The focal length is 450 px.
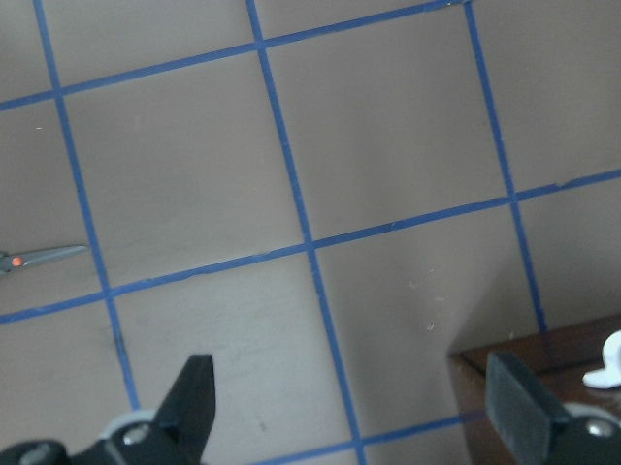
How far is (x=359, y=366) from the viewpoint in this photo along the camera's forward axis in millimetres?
514

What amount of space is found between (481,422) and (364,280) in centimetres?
18.8

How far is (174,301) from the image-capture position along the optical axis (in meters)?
0.52

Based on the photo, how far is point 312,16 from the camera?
0.52 m

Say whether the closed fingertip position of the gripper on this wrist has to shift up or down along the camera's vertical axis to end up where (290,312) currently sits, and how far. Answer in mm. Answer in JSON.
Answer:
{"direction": "down", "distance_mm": 35}

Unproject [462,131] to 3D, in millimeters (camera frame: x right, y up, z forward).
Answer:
(171, 116, 521)

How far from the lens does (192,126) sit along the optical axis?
1.711ft

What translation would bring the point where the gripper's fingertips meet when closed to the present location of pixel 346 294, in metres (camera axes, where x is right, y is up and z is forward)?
(0.025, -0.015, 0.356)

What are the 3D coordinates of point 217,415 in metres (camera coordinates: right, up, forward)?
(-0.111, -0.210, 0.513)

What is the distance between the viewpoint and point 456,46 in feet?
1.72

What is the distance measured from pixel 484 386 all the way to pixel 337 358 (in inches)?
6.33

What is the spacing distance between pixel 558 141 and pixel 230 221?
39.1 centimetres

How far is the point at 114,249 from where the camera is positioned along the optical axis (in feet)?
1.70

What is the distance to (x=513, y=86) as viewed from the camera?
52.2 centimetres

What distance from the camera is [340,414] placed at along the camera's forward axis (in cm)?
51.2

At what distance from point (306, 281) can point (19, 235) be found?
338mm

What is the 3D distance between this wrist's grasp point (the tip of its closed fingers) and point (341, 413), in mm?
383

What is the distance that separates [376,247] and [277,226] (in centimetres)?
11.8

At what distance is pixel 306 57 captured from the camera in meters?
0.52

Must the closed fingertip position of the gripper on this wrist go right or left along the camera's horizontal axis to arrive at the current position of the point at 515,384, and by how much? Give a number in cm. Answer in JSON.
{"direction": "right", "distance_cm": 4.4}

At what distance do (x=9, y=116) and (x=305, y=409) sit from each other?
485 millimetres

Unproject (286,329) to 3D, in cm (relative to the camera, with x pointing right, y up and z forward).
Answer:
(-3.2, -11.3, 51.5)
